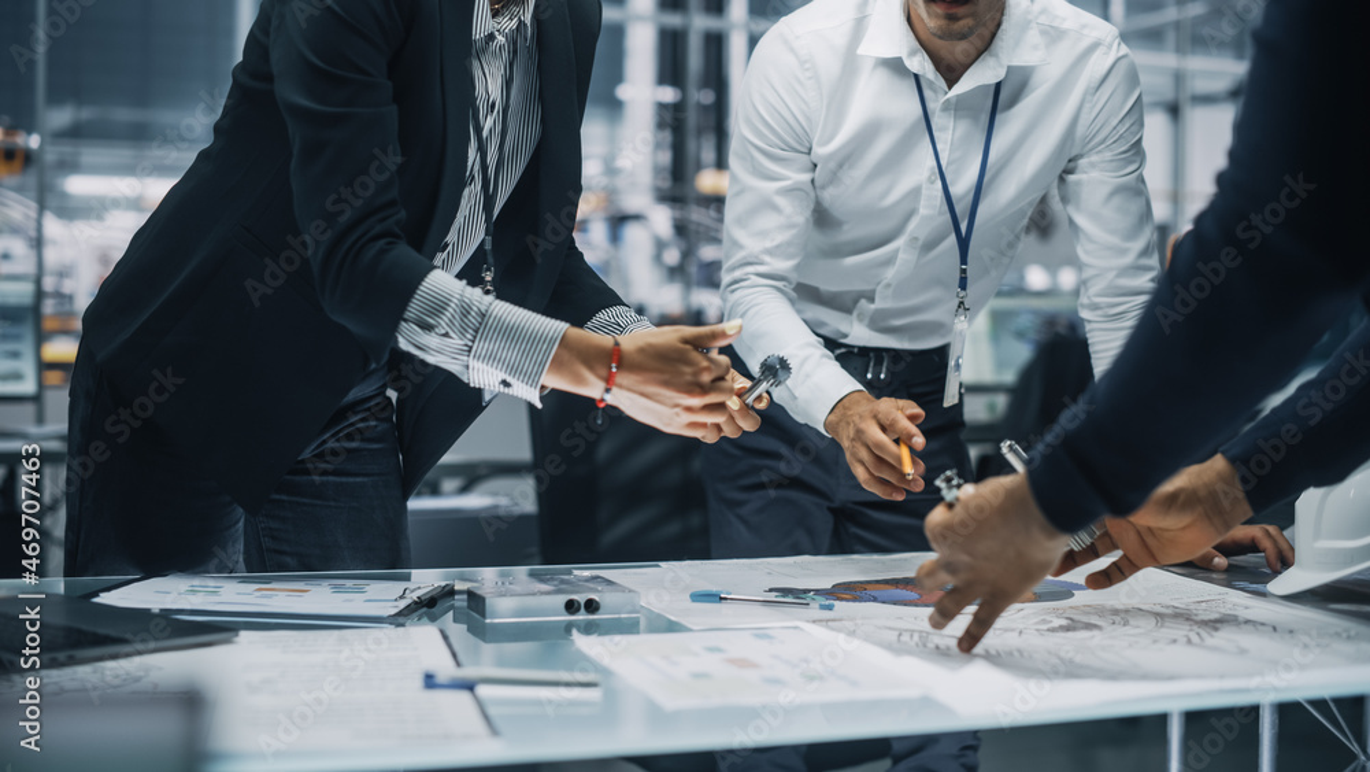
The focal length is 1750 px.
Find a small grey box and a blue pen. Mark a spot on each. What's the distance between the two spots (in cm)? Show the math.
Small grey box: pixel (551, 598), depth ≈ 156.0 cm
Blue pen: pixel (507, 678), depth ≈ 133.1 cm
Offset across the image ≈ 3.6 cm
Depth offset = 156.0 - 133.1 = 22.9 cm
Straight-line distance = sqrt(offset across the image^2 + depth offset^2) = sqrt(3.6^2 + 22.9^2) = 23.2 cm
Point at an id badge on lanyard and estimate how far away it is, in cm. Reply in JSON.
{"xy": [961, 244], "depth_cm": 217.4}
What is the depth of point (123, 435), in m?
1.796
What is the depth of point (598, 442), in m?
2.518
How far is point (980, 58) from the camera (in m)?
2.180
